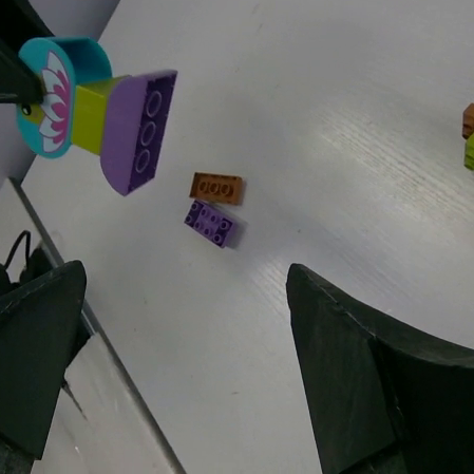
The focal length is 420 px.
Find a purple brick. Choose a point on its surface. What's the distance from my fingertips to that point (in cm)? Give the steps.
Where the fingertips would meet: pixel (184, 270), depth: about 14.9 cm
Purple brick: pixel (206, 220), depth: about 45.9 cm
Forward = object depth - fingertip depth = 45.9 - 14.9 = 31.0 cm
Right of the fingertips: about 1.3 cm
Down from the fingertips: about -1.7 cm
Straight-line distance = sqrt(forward^2 + right^2 + down^2) = sqrt(31.0^2 + 1.3^2 + (-1.7)^2) = 31.1 cm
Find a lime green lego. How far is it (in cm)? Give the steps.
Position in the image: (93, 94)
Edge pixels: (80, 145), (100, 80)
Apparent span = sqrt((100 - 80)^2 + (145 - 80)^2) = 68 px
Actual span: about 3.5 cm
Depth = focal length * actual span / apparent span = 420 * 3.5 / 68 = 21.6 cm
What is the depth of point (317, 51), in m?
0.426
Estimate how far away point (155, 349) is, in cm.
49.9
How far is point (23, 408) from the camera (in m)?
0.099
